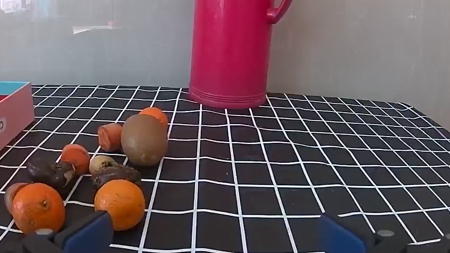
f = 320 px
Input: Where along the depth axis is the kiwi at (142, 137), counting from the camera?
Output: Maybe 30.3 cm.
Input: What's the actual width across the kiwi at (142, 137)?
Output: roughly 4.7 cm
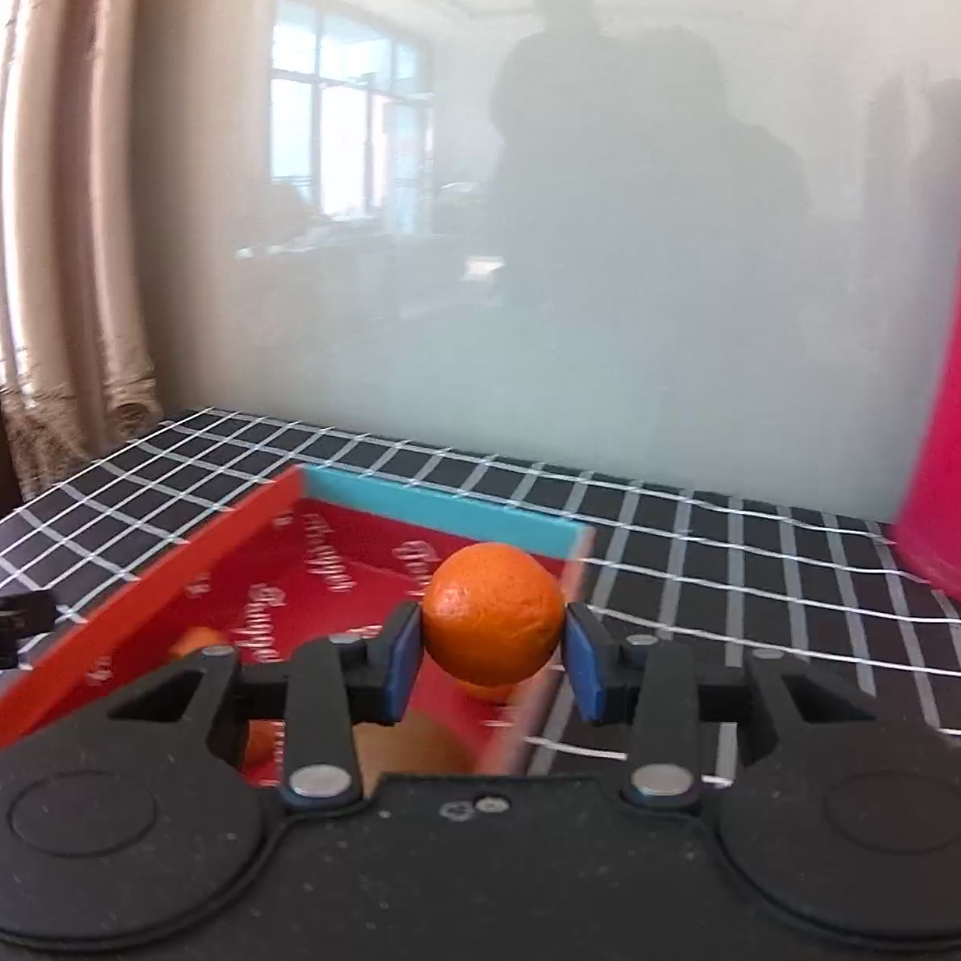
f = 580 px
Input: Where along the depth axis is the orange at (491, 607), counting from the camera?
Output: Maybe 11.8 cm.
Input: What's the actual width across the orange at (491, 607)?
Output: roughly 3.0 cm
